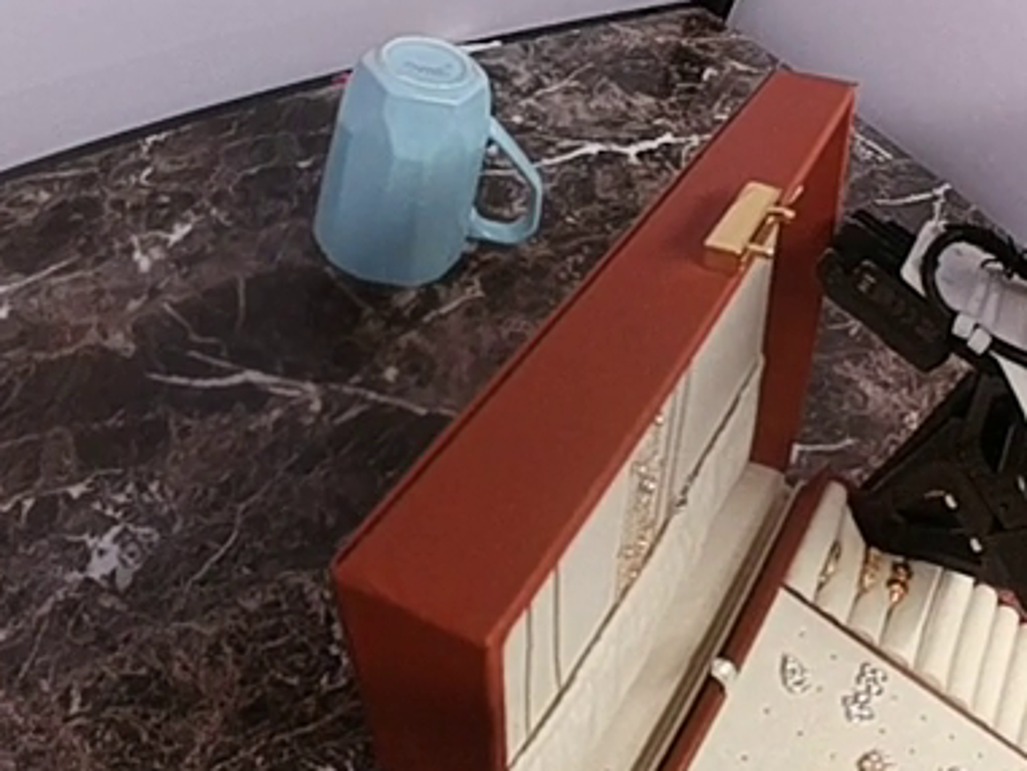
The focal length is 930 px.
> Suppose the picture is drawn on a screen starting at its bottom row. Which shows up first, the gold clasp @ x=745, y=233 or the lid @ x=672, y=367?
The lid.
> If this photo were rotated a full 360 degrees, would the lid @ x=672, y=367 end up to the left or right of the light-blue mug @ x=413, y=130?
Right.
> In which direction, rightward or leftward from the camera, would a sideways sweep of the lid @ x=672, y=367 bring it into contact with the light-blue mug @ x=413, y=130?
Leftward.
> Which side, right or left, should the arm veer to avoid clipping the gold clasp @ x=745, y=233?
Left.
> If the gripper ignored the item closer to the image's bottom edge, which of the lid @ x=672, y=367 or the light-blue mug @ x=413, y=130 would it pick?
The light-blue mug.
